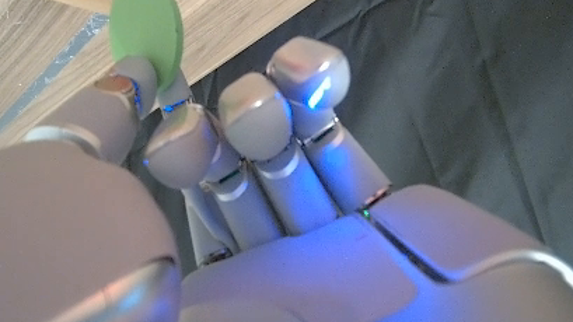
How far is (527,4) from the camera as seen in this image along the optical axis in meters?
0.412

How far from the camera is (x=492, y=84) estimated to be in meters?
0.438

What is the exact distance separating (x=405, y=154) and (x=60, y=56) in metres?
0.468

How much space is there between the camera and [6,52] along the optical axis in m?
0.282

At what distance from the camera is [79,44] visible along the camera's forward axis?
1.052ft

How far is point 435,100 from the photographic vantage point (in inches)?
18.25

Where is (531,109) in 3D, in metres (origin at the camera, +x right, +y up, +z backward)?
(0.306, 0.059, -0.427)

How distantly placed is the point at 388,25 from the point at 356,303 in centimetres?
47.3

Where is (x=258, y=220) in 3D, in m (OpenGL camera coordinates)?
(-0.010, -0.018, -0.104)

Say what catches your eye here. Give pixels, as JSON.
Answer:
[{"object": "coin", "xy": [147, 23]}]

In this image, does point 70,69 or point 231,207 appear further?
point 70,69

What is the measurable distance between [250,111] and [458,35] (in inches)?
17.84

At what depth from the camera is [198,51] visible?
0.457 metres

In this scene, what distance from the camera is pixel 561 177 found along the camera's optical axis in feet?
1.402

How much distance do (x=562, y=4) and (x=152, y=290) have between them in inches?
20.73

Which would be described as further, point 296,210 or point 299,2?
point 299,2

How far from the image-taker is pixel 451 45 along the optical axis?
44.6 cm

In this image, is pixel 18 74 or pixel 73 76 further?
pixel 73 76
